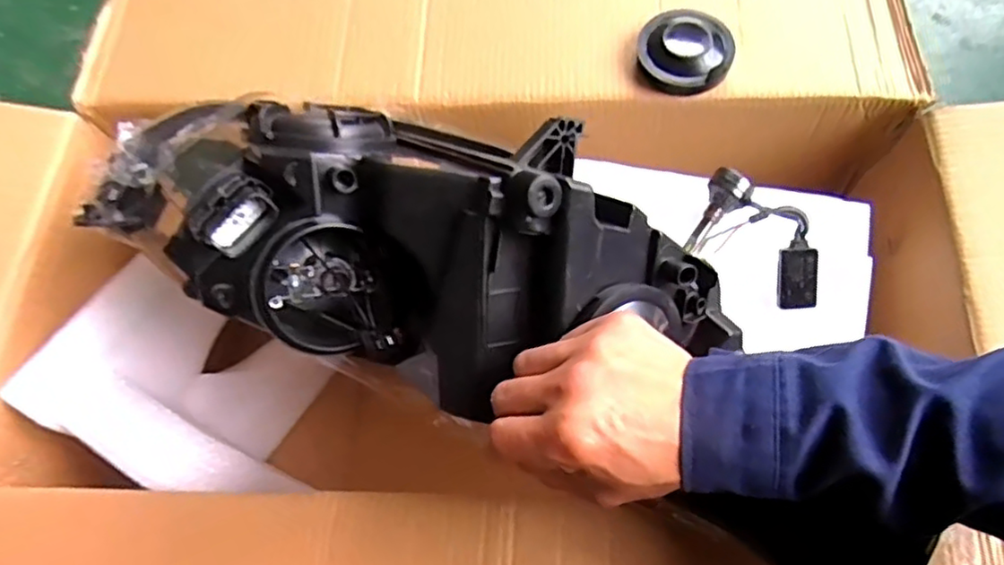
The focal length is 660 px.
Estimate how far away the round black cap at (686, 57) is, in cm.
55.7
